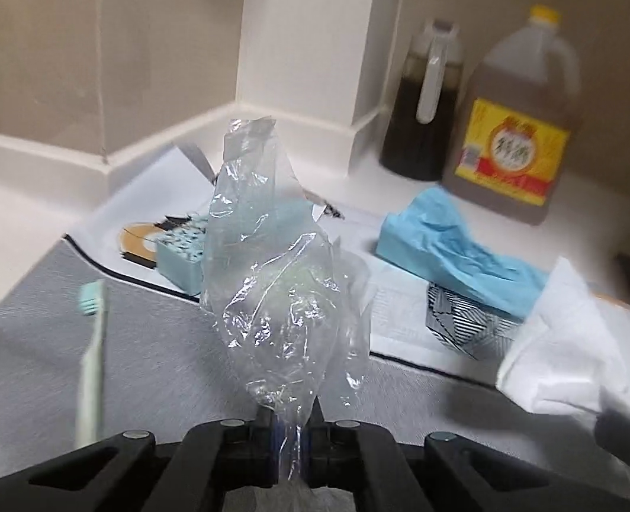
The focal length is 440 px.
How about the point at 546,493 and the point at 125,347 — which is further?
the point at 125,347

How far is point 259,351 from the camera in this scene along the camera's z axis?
0.147 meters

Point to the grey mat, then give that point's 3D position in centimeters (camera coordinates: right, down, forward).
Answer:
(66,375), at (-13.7, 6.4, 20.9)

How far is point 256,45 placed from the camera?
47.7 cm

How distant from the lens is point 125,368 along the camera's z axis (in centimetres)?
23.1

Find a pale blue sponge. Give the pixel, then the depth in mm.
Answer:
(179,254), 281 mm

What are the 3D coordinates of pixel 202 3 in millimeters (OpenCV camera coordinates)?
(-109, -260, 385)

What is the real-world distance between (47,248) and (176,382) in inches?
7.74

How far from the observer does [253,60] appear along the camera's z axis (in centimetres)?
48.7

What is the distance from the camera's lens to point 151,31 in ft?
1.104

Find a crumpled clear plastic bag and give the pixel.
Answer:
(279,280)

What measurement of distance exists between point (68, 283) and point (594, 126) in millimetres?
638

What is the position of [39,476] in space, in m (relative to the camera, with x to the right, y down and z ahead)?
(-0.052, 0.041, 0.064)

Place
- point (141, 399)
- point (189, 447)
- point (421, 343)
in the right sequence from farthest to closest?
1. point (421, 343)
2. point (141, 399)
3. point (189, 447)

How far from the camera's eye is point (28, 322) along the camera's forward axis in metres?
0.238

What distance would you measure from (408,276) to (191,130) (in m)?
0.265

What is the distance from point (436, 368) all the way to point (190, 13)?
1.257ft

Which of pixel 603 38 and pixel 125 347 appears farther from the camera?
pixel 603 38

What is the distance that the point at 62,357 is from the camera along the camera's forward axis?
22.2 cm

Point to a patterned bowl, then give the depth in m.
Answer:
(463, 325), 0.301 m

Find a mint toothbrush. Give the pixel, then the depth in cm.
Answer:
(93, 363), 21.3 cm

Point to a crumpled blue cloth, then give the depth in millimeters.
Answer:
(457, 251), 323 millimeters

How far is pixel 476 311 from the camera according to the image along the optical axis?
314 mm
